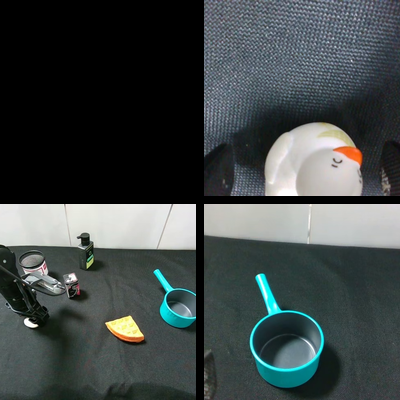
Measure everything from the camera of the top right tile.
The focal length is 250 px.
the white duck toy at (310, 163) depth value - 10 centimetres.
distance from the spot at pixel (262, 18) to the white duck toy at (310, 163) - 7 centimetres.
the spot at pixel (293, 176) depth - 11 centimetres.
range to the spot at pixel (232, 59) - 12 centimetres.
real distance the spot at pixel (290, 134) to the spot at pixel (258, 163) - 3 centimetres.
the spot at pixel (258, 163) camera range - 14 centimetres.
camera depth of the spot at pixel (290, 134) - 12 centimetres.
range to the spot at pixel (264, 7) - 11 centimetres.
